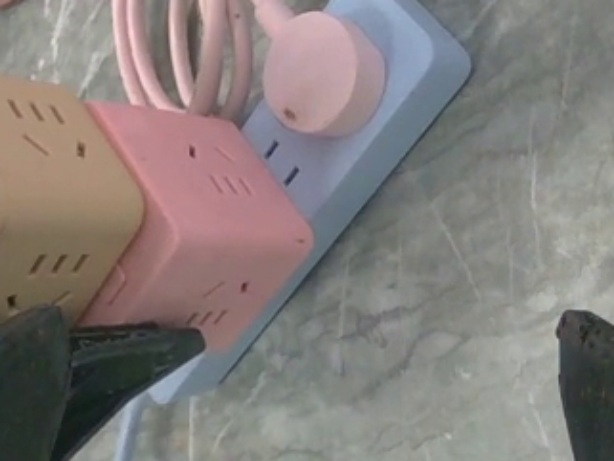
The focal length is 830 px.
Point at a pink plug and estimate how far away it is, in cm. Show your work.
Position in the image: (324, 64)
Edge pixels: (315, 135), (334, 18)
Size in pixels = sqrt((334 - 315)^2 + (135 - 18)^2) = 119 px
Real size ≈ 3.4 cm
Depth = focal length * real size / size in pixels = 830 * 3.4 / 119 = 23.7 cm
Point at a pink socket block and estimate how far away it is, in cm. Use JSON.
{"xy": [217, 251], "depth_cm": 22.9}
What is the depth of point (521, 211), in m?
0.253
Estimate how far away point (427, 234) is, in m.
0.273
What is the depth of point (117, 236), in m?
0.214
